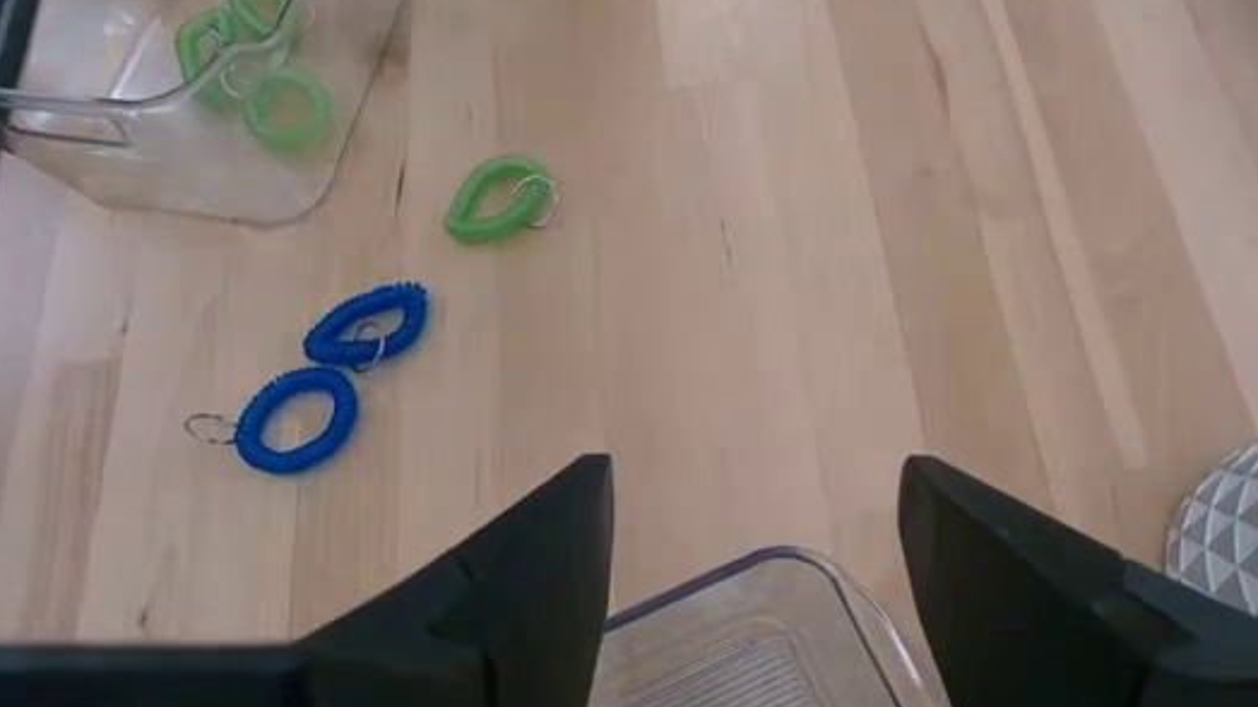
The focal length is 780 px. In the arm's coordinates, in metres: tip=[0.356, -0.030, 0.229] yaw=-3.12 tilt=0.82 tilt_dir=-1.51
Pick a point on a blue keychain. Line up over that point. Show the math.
Blue keychain: pixel (340, 352)
Spot straight below the gripper: (732, 678)
Error right in the image: about -0.180 m
Error up in the image: about 0.142 m
Image right, in the arm's axes = (cos(yaw), sin(yaw)) = (cos(-3.12), sin(-3.12)) = (-1.000, -0.022)
Image up, in the arm's axes = (-sin(yaw), cos(yaw)) = (0.022, -1.000)
Move = error right * image right + error up * image up = -0.180 * (-1.000, -0.022) + 0.142 * (0.022, -1.000) = (0.183, -0.138) m
Target = tip + move = (0.356, -0.030) + (0.183, -0.138) = (0.539, -0.168) m
Distance to move = sqrt(0.183^2 + (-0.138)^2) = 0.229 m
Lined up already (within 0.02 m)? 0.229 >= 0.02, so no
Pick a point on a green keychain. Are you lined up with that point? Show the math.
Green keychain: pixel (475, 232)
Spot straight below the gripper: (732, 678)
Error right in the image: about -0.123 m
Error up in the image: about 0.206 m
Image right, in the arm's axes = (cos(yaw), sin(yaw)) = (cos(-3.12), sin(-3.12)) = (-1.000, -0.022)
Image up, in the arm's axes = (-sin(yaw), cos(yaw)) = (0.022, -1.000)
Move = error right * image right + error up * image up = -0.123 * (-1.000, -0.022) + 0.206 * (0.022, -1.000) = (0.128, -0.203) m
Target = tip + move = (0.356, -0.030) + (0.128, -0.203) = (0.484, -0.233) m
Distance to move = sqrt(0.128^2 + (-0.203)^2) = 0.240 m
Lined up (within 0.02 m)? 0.240 >= 0.02, so no
